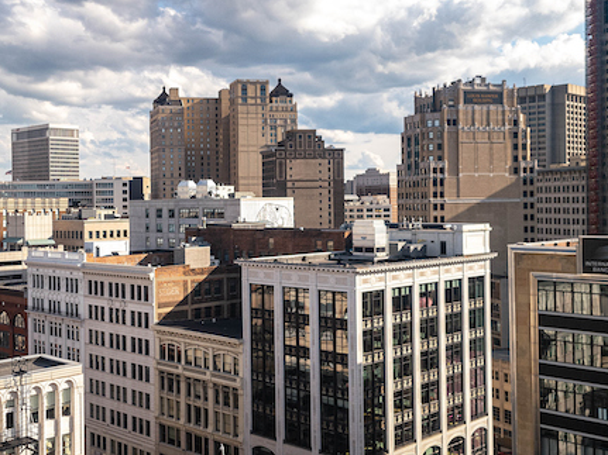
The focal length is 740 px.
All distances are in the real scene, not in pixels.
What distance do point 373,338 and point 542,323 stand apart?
17.4 m

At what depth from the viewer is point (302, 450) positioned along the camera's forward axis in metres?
80.0

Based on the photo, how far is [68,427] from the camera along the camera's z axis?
197 feet

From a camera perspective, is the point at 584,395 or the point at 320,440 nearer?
the point at 584,395

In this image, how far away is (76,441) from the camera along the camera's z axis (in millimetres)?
60475

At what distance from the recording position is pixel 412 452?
265ft

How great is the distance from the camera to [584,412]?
63967 mm

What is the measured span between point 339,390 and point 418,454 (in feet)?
40.0

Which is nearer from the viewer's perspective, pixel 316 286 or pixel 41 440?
pixel 41 440

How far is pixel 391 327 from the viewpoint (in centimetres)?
7864

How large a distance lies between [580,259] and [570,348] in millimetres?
7567

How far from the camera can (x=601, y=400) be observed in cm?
6304

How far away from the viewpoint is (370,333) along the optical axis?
7684 centimetres

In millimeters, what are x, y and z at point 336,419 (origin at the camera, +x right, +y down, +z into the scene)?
(3192, 19656, 77151)

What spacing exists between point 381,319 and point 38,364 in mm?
34424

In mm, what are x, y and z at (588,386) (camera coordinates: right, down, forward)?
(23129, 13031, 63703)

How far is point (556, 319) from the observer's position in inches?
2587

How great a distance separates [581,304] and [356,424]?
24771 millimetres

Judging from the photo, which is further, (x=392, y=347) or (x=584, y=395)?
(x=392, y=347)

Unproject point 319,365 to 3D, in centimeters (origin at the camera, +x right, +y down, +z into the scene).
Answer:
(150, 1443, 7833)

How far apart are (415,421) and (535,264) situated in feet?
79.2
